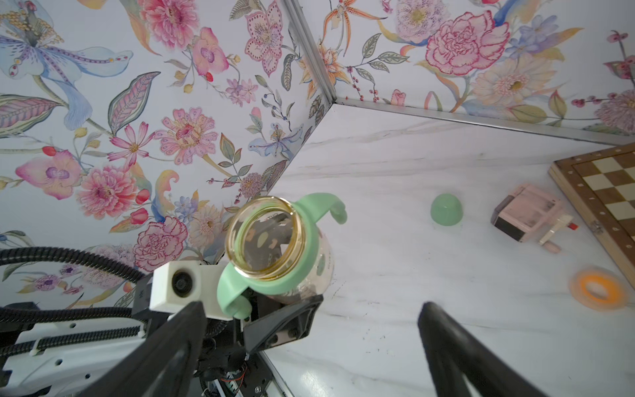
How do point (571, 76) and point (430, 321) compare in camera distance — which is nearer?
point (430, 321)

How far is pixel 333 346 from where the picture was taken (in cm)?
45.6

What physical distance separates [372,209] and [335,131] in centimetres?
32.2

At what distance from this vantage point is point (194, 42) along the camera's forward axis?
536 millimetres

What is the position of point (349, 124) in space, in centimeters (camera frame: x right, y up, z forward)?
(13.4, 21.2, 76.2)

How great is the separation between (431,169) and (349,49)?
0.411m

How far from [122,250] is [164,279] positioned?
22.60 inches

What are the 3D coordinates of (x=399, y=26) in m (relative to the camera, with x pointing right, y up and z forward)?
(0.216, 0.371, 0.539)

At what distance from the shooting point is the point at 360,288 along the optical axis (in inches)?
19.12

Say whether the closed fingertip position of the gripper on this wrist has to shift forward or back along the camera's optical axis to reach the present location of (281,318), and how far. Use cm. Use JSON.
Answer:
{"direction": "forward", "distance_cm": 9.0}

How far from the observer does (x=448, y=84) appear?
0.569 metres

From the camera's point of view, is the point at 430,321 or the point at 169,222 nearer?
the point at 430,321

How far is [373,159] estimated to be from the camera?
64.2 cm

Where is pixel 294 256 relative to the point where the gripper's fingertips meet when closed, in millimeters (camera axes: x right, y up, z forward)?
(-10, 13, 42)

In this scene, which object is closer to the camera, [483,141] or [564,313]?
[564,313]

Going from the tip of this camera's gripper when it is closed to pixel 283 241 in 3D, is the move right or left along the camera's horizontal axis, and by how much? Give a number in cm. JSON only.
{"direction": "left", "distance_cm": 1.9}

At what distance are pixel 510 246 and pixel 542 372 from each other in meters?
0.176

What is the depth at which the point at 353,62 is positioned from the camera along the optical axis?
69.9cm

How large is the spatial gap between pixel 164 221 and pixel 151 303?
556 millimetres

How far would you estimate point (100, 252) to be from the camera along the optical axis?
0.549 meters

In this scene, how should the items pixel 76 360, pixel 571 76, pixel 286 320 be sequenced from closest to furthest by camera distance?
pixel 286 320
pixel 76 360
pixel 571 76

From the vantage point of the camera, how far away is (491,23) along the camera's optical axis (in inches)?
16.99

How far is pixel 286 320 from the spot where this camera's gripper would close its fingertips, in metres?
0.106

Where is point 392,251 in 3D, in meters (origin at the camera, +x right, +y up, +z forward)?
(0.184, -0.126, 0.496)

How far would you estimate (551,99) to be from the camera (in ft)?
1.513

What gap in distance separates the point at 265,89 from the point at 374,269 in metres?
0.578

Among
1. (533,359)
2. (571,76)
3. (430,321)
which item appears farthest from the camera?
(571,76)
